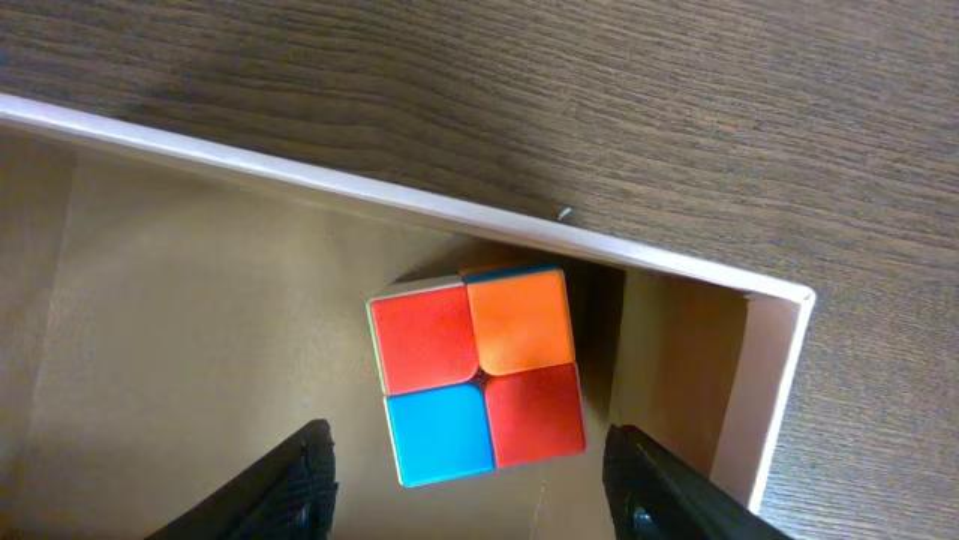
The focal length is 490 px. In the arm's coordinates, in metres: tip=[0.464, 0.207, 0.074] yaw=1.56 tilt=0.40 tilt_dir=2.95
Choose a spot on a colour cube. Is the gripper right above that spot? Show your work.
Colour cube: at (471, 330)
Going straight down, the gripper lands at: (466, 402)
Offset right in the picture ≈ 0.001 m
Offset up in the picture ≈ 0.018 m
Picture right, in the arm's axes = (cos(yaw), sin(yaw)) = (cos(1.56), sin(1.56)) = (0.011, 1.000)
Picture up, in the arm's axes = (-sin(yaw), cos(yaw)) = (-1.000, 0.011)
Move = offset right · picture right + offset up · picture up = 0.001 · (0.011, 1.000) + 0.018 · (-1.000, 0.011) = (-0.018, 0.001) m
Target = tip + move = (0.464, 0.207) + (-0.018, 0.001) = (0.446, 0.208) m
Distance to move = √((-0.018)² + 0.001²) = 0.018 m
Lined up (within 0.02 m)? 0.018 < 0.02, so yes
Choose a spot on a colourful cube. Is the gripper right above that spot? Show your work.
Colourful cube: at (424, 344)
Going straight down, the gripper lands at: (466, 402)
Offset right in the picture ≈ -0.011 m
Offset up in the picture ≈ 0.015 m
Picture right, in the arm's axes = (cos(yaw), sin(yaw)) = (cos(1.56), sin(1.56)) = (0.011, 1.000)
Picture up, in the arm's axes = (-sin(yaw), cos(yaw)) = (-1.000, 0.011)
Move = offset right · picture right + offset up · picture up = -0.011 · (0.011, 1.000) + 0.015 · (-1.000, 0.011) = (-0.015, -0.011) m
Target = tip + move = (0.464, 0.207) + (-0.015, -0.011) = (0.449, 0.196) m
Distance to move = √((-0.015)² + (-0.011)²) = 0.019 m
Lined up (within 0.02 m)? 0.019 < 0.02, so yes
